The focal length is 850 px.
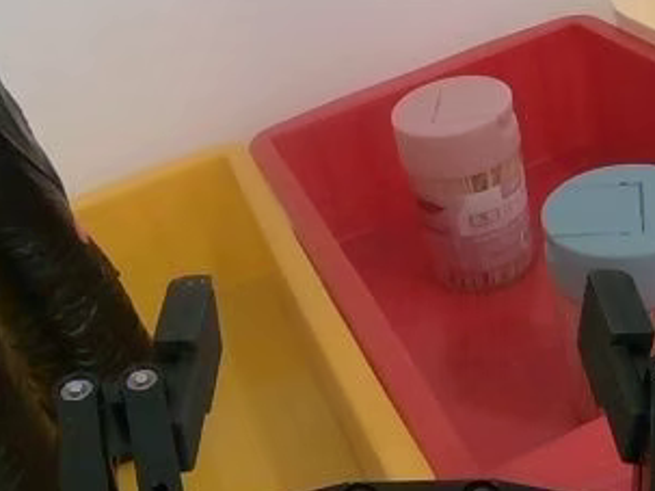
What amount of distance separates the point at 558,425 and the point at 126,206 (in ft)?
0.752

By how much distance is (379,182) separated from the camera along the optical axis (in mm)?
463

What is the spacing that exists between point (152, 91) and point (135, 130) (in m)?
0.024

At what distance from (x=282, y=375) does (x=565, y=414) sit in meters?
0.131

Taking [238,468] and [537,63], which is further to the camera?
[537,63]

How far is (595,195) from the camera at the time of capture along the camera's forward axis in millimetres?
280

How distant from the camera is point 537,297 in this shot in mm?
397

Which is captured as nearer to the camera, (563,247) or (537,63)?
(563,247)

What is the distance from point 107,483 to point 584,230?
7.11 inches

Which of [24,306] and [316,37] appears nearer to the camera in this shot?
[24,306]

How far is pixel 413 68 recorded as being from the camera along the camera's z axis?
47.9 cm

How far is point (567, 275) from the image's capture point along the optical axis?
273 mm

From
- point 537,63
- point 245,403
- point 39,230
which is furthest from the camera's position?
point 537,63

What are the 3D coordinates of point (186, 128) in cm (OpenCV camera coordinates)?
(-7.6, -6.4, 46.7)

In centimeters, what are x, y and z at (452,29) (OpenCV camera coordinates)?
(7.1, -12.1, 47.3)

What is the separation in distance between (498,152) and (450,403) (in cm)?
10.9

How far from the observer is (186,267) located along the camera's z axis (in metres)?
0.449

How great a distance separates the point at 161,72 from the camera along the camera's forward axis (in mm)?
447

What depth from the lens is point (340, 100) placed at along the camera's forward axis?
45.3cm

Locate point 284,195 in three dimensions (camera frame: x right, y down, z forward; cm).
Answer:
(-1.8, -2.2, 37.6)

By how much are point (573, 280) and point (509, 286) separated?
0.136 m

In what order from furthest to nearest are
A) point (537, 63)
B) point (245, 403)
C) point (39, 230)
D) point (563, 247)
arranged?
point (537, 63), point (245, 403), point (39, 230), point (563, 247)

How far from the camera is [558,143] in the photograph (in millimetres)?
468
